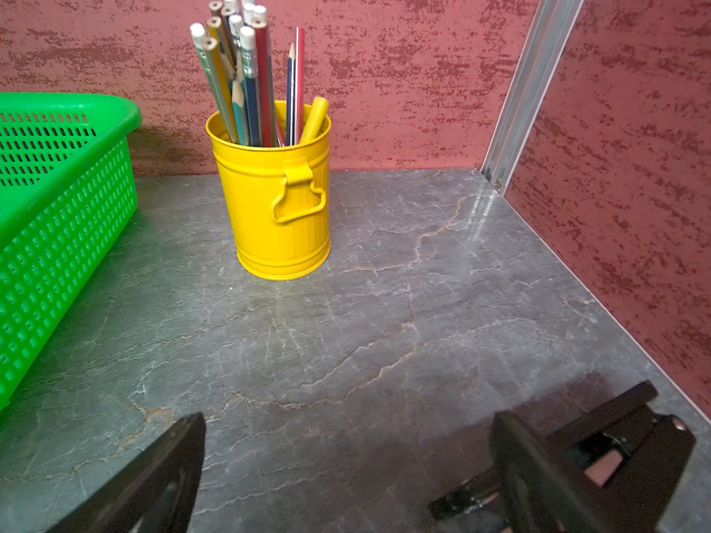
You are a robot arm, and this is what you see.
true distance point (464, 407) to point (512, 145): 38.4 cm
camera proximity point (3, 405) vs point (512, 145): point (3, 405)
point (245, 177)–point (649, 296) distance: 37.2 cm
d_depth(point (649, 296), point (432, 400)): 8.9 cm
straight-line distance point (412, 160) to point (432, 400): 36.0 cm
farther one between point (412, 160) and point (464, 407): point (412, 160)
